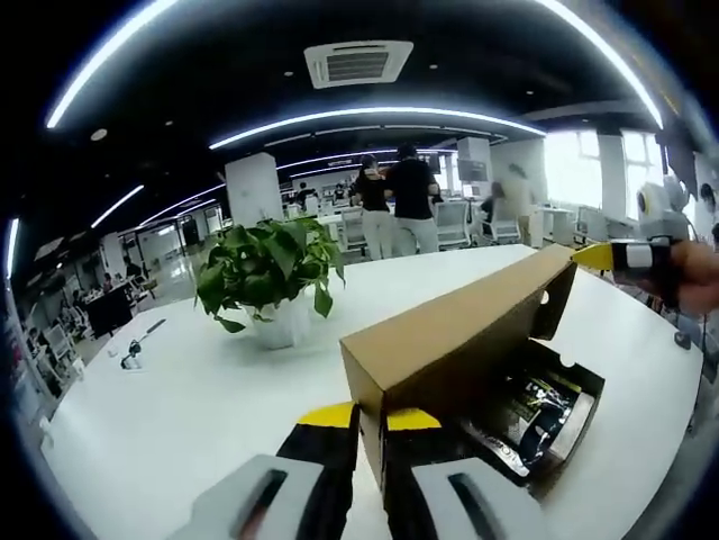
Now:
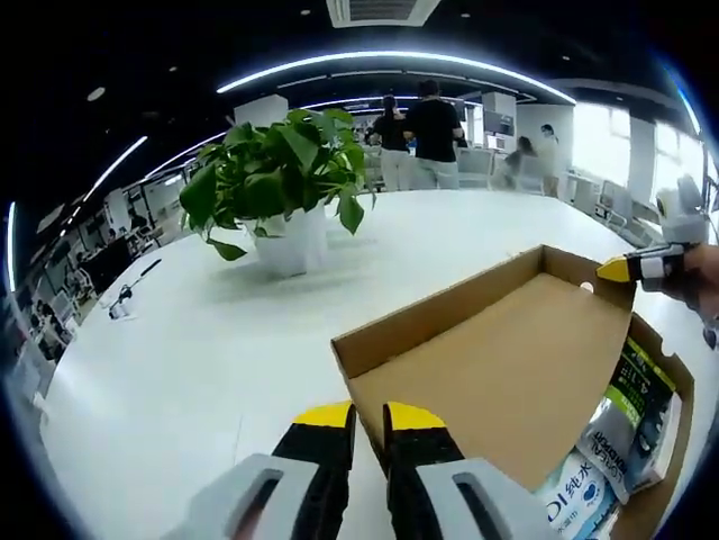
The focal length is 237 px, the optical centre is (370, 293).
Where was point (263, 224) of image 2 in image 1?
[259, 312]
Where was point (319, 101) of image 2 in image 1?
[304, 159]
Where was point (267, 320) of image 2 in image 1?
[265, 381]
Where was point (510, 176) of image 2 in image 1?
[487, 223]
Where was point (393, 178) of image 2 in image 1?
[375, 238]
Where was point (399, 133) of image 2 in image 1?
[379, 193]
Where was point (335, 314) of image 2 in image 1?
[315, 377]
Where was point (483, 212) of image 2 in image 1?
[445, 276]
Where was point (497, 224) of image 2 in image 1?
[455, 287]
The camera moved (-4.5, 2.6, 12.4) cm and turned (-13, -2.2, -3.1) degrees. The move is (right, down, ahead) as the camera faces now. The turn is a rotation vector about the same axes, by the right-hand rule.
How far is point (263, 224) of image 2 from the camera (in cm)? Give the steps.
Same point in image 1: (259, 312)
Lens distortion: too large to triangulate
Depth ≈ 32.5 cm
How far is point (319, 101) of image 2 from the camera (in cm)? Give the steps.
Same point in image 1: (304, 159)
Lens distortion: too large to triangulate
Depth ≈ 413.1 cm
